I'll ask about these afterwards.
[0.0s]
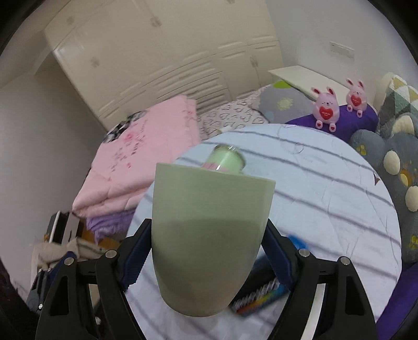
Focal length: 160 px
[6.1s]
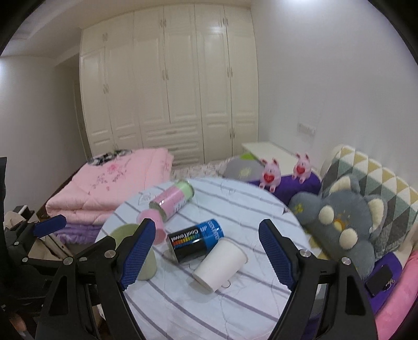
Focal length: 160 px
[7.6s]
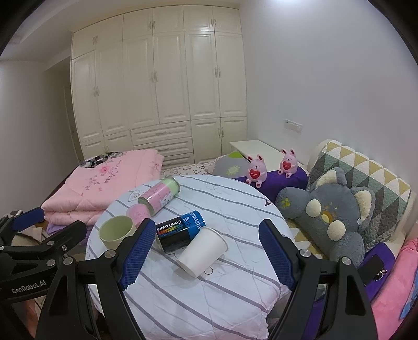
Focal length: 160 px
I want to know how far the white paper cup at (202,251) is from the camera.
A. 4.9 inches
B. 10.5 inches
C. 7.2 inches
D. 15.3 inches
B. 10.5 inches
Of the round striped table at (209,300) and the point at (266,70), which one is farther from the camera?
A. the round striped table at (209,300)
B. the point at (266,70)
B. the point at (266,70)
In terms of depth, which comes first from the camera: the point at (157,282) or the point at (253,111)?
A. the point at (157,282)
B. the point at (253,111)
A. the point at (157,282)
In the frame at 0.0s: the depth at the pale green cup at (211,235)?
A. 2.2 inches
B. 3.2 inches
B. 3.2 inches
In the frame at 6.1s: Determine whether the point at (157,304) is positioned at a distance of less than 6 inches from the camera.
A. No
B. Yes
A. No
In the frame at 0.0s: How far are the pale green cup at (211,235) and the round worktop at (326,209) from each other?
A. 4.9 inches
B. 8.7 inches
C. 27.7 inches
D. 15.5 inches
B. 8.7 inches
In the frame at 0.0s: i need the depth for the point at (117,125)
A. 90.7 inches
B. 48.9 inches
B. 48.9 inches
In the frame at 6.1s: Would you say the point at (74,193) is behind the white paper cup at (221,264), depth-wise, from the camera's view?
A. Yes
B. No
A. Yes
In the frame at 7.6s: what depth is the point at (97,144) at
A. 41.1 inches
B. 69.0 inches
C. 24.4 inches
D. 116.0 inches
B. 69.0 inches
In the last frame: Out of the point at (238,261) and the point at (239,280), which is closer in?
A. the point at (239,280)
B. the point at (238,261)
A. the point at (239,280)
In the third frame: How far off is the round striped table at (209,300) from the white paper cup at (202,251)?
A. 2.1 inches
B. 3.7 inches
B. 3.7 inches
